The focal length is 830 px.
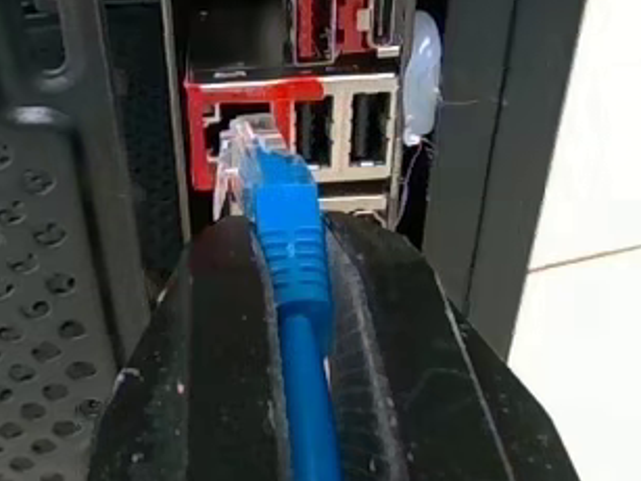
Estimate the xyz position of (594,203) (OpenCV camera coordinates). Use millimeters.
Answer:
(101, -15, 326)

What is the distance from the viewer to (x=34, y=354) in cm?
15.1

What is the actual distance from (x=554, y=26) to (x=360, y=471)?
83mm

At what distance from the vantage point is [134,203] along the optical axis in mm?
133

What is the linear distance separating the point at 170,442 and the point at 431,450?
1.9cm

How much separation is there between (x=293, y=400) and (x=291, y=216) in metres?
0.023

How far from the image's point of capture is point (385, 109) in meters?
0.134

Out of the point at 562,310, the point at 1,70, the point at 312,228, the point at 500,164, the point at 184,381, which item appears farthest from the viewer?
the point at 562,310

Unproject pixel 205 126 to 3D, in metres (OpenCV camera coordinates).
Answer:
(-0.018, -0.018, 0.129)

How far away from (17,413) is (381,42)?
10.1 cm

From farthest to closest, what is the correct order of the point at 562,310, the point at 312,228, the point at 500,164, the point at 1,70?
the point at 562,310 → the point at 500,164 → the point at 1,70 → the point at 312,228

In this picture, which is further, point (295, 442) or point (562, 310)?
point (562, 310)

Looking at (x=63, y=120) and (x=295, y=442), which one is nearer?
(x=295, y=442)

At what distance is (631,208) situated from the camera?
0.325m

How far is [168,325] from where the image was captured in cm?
7.3

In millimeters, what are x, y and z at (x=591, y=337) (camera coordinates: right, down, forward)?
(84, 30, 277)

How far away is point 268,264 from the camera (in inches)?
3.14

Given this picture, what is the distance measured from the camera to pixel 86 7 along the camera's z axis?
0.112 m

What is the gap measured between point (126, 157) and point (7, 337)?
1.76 inches

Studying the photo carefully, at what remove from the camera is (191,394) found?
0.211 feet

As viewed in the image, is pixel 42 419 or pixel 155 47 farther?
pixel 42 419

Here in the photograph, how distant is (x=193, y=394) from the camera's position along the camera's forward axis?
64mm
